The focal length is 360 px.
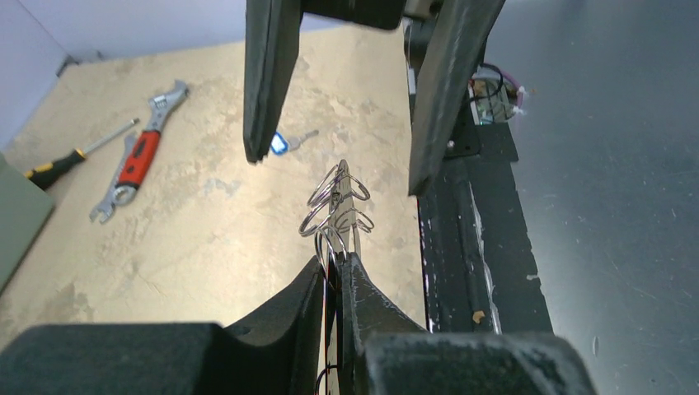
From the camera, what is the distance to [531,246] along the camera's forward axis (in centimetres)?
36.8

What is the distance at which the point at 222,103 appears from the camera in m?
0.590

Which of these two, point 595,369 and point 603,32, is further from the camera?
point 603,32

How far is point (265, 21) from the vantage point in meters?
0.092

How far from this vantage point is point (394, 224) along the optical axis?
0.416 metres

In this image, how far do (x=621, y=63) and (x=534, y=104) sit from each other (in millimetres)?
144

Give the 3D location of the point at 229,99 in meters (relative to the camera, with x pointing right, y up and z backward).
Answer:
(-0.208, 0.166, -0.592)

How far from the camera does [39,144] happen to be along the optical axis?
2.009ft

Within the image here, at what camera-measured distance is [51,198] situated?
51.0 centimetres

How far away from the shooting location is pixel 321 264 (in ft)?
0.433

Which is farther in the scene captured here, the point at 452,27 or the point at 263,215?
the point at 263,215

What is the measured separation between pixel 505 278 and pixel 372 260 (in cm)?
13.8

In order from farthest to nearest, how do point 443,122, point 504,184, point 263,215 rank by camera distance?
point 263,215
point 504,184
point 443,122

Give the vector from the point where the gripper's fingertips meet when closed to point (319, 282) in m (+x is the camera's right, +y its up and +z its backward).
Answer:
(-0.005, -0.004, 0.026)

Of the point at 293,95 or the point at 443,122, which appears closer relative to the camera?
the point at 443,122

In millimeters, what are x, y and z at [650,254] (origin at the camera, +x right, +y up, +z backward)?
(290, -54, -344)

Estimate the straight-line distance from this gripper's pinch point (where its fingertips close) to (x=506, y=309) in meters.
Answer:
0.259

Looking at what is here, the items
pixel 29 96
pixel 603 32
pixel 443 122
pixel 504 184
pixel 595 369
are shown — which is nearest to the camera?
pixel 443 122

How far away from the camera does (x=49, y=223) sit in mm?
504

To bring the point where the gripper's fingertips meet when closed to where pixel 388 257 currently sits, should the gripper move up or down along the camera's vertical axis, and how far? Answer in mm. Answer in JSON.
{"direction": "down", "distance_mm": 41}

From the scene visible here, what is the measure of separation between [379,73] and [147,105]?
408 mm

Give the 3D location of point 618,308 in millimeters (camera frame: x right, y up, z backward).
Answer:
(243, -100, -323)

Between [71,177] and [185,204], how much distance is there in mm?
229

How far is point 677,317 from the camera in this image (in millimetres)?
312

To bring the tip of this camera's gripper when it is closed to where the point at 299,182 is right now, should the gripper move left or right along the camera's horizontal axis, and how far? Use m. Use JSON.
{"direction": "left", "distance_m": 0.065}

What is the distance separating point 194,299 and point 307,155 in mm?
231

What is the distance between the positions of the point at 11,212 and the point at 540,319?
0.637 meters
